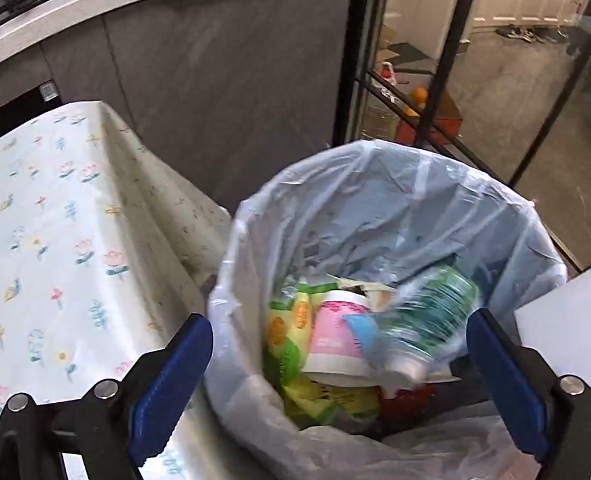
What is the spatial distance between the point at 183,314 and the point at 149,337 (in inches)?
2.68

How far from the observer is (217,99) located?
701 mm

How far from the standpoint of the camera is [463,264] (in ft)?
1.055

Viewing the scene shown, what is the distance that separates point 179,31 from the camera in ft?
1.751

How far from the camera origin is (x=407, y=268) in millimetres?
375

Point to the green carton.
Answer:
(428, 307)

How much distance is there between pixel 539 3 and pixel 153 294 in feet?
2.042

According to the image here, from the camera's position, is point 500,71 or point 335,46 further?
point 335,46

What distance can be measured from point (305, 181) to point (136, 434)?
222 millimetres

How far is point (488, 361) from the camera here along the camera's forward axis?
8.9 centimetres

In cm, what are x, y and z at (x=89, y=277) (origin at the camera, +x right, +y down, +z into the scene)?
(-14.0, 2.7, 21.0)

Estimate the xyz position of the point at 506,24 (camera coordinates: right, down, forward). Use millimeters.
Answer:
(346, -361, 436)

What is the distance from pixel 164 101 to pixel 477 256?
24.40 inches

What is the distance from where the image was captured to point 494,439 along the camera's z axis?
15.1 centimetres

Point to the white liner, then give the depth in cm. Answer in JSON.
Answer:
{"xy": [376, 210], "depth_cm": 31.7}

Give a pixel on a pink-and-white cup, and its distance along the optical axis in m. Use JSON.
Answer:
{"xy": [336, 336], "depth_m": 0.302}

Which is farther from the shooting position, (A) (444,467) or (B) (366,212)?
(B) (366,212)

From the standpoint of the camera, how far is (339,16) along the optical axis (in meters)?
0.668

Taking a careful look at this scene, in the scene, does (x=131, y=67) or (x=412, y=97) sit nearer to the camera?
(x=131, y=67)

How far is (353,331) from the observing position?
11.85 inches

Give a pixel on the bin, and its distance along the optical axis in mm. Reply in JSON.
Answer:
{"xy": [520, 215], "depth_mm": 238}
